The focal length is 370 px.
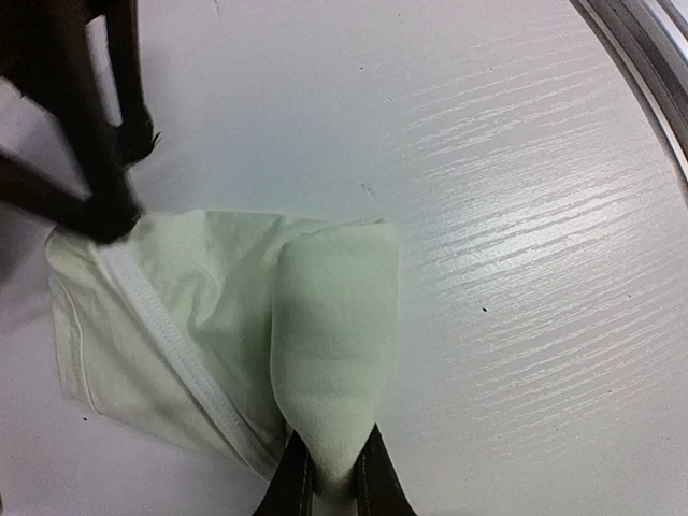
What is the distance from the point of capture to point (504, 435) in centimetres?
9.2

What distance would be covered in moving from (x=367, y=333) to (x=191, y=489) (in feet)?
0.31

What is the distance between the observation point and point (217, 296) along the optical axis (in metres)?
0.12

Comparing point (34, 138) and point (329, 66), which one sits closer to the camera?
point (329, 66)

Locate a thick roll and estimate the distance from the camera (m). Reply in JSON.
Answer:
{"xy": [333, 312], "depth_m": 0.091}

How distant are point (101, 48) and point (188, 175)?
0.403 feet

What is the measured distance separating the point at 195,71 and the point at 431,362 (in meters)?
0.15

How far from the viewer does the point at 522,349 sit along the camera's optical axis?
9.5 centimetres

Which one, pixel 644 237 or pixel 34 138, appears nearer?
pixel 644 237

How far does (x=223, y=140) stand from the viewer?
128 mm

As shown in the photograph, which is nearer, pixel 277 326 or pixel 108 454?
pixel 277 326

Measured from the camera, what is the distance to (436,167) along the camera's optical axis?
0.11 meters

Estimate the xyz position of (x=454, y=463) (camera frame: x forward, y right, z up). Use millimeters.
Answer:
(94, 36, -64)

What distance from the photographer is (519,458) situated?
89 mm

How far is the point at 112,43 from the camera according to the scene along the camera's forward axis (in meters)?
0.10

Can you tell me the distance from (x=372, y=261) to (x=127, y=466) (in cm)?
13.0

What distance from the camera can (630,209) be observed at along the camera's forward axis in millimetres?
92

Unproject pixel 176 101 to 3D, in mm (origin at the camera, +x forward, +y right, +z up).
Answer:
(138, -67, 64)
